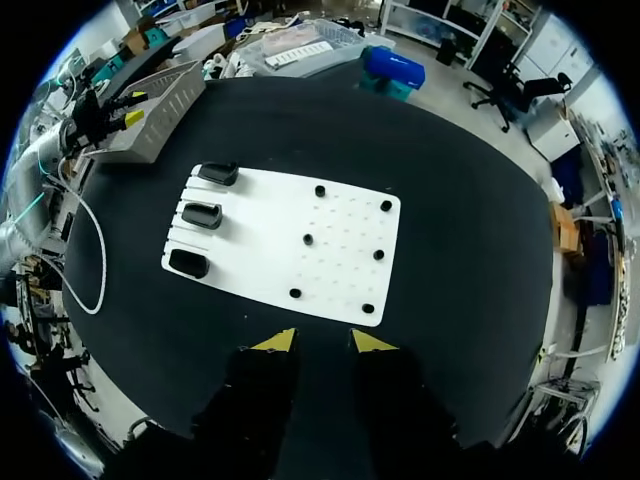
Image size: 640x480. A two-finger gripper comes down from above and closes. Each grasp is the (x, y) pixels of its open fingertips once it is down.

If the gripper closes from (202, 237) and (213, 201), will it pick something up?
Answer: Yes

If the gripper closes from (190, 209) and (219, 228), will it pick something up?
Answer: No

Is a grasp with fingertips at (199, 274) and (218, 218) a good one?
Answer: No

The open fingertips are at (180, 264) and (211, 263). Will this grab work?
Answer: No

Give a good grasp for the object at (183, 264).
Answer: [[190, 283], [200, 245]]

